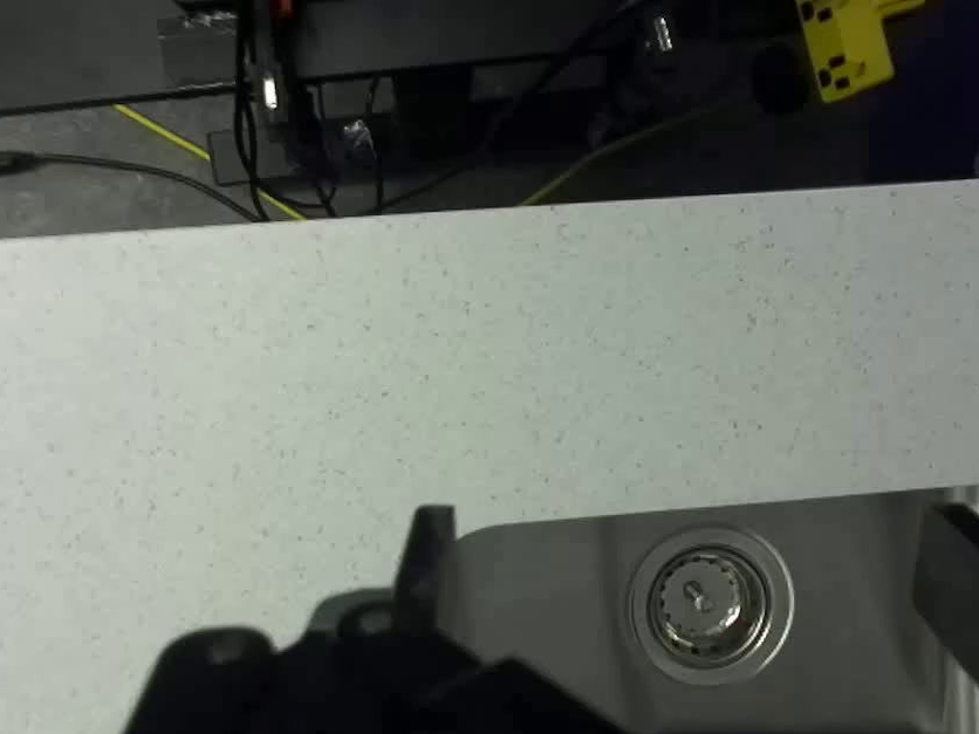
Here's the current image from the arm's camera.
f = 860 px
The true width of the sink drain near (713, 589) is 113 millimeters.
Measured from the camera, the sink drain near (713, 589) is 608 millimeters away.
